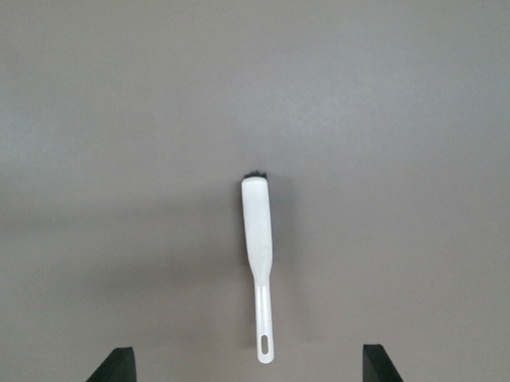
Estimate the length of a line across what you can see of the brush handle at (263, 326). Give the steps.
Actual size ≈ 11.8 cm
Edge pixels: (261, 282), (266, 362)
Size in the image = √((266 - 261)² + (362 - 282)²) = 80 px
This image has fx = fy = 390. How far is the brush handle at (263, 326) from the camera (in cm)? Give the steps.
Depth = focal length × actual size / size in the image = 390 × 11.8 / 80 = 57.5 cm
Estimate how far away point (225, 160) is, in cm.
60.3
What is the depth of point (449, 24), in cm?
57.1
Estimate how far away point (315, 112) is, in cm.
59.1
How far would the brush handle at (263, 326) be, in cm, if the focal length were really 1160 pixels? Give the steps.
Depth = focal length × actual size / size in the image = 1160 × 11.8 / 80 = 171.1 cm
